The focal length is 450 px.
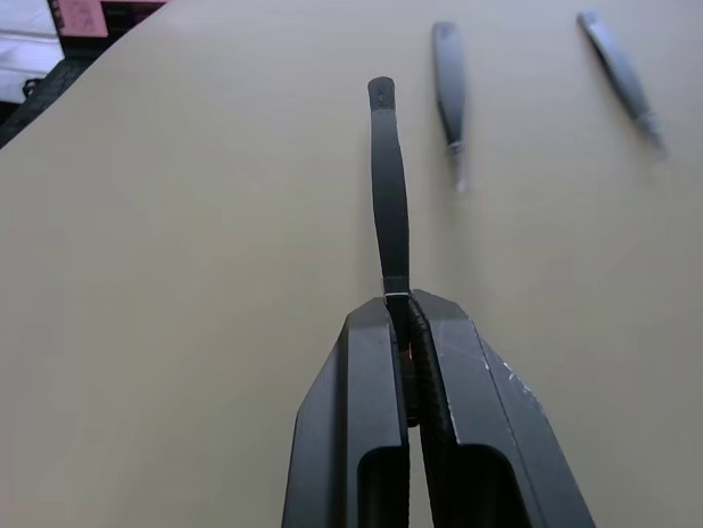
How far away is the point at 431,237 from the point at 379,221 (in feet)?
0.111

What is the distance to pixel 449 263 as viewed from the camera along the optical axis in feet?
0.445

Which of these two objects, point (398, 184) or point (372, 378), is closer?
point (372, 378)

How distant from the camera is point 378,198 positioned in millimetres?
118

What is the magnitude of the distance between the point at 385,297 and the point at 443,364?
29 mm

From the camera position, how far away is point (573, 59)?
0.201m

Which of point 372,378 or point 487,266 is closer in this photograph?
point 372,378

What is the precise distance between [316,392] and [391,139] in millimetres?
85

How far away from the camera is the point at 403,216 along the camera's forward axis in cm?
11.4

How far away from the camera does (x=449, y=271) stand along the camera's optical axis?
0.134 meters

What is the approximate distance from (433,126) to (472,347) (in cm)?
12.4

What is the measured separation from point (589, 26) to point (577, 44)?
0.068ft

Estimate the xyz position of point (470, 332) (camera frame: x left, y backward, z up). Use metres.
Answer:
(-0.020, -0.074, -0.011)

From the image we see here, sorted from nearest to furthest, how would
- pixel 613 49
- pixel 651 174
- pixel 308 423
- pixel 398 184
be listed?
pixel 308 423 → pixel 398 184 → pixel 651 174 → pixel 613 49

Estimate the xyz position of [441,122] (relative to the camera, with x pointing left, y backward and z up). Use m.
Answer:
(-0.036, -0.176, 0.056)

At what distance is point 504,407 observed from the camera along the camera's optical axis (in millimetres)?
63

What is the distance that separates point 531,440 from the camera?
0.060m

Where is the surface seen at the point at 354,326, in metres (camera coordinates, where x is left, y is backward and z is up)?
(0.000, -0.079, -0.011)

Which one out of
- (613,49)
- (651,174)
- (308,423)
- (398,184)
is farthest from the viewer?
(613,49)

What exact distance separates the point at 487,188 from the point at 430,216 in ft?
0.081

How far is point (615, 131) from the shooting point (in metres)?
0.170

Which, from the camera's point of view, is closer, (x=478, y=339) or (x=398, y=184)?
(x=478, y=339)

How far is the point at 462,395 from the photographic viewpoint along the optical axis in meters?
0.064
